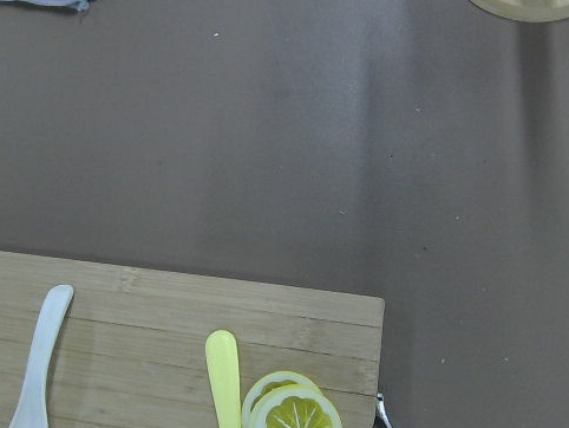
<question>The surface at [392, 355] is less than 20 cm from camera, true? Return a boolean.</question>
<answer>False</answer>
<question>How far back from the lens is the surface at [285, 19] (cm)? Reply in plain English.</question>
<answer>From the viewpoint of this photo, the surface at [285, 19] is 46 cm away.</answer>
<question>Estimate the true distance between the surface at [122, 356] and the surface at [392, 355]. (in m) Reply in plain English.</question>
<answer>The distance from the surface at [122, 356] to the surface at [392, 355] is 0.19 m.</answer>
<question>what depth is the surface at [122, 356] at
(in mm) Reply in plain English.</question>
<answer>The camera sees the surface at [122, 356] at a depth of 389 mm.</answer>
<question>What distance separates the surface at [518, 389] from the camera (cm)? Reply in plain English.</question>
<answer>The surface at [518, 389] is at a depth of 37 cm.</answer>
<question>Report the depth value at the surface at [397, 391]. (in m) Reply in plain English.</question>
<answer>The surface at [397, 391] is at a depth of 0.38 m.</answer>
